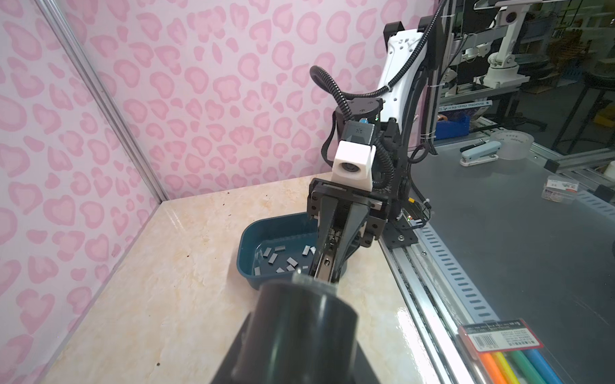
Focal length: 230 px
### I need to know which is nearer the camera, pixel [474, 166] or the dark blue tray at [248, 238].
The dark blue tray at [248, 238].

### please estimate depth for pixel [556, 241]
49.6 cm.

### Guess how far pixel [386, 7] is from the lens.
66.6 cm.

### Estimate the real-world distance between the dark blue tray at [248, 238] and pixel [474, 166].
70.2 cm.

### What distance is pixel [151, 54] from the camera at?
63.8 cm.

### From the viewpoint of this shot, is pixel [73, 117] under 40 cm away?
No.

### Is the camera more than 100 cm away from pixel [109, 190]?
No.

